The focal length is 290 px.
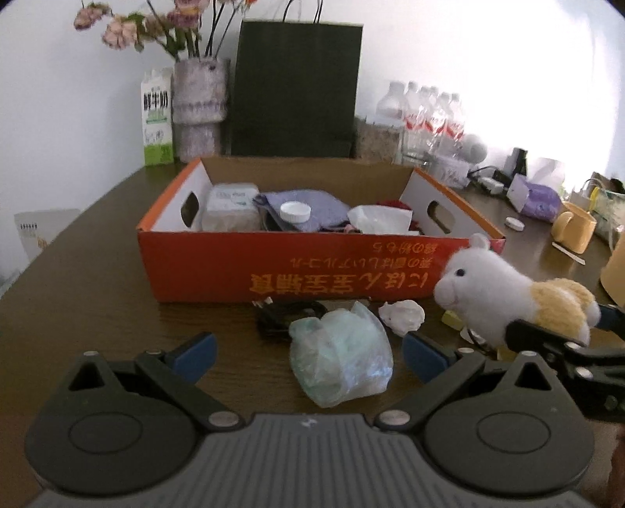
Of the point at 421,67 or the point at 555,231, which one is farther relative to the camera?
the point at 421,67

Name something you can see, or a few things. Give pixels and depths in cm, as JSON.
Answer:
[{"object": "orange box", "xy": [274, 266], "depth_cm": 22.2}, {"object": "plastic bag", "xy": [340, 352], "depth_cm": 15.1}]

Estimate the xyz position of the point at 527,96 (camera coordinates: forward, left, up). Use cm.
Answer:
(58.7, -65.5, 49.8)

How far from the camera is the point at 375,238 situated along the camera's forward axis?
217 millimetres

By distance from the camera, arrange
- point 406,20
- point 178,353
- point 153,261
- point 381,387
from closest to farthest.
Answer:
point 178,353
point 381,387
point 153,261
point 406,20

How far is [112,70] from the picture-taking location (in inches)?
20.46

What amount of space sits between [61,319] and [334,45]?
0.626m

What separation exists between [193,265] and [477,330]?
0.208 m

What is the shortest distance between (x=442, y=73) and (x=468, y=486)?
2.700 ft

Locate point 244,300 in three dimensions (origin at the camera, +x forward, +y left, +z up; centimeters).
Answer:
(24.0, 5.5, -3.2)

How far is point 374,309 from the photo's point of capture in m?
0.252

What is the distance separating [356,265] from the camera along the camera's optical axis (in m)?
0.231

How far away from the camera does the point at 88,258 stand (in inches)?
11.00

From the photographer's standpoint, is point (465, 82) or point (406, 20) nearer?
point (406, 20)

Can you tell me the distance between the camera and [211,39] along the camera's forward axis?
0.434 metres

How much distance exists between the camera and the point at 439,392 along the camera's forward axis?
0.222ft

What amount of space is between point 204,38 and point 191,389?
2.262ft

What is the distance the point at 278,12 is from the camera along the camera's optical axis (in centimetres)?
49.5
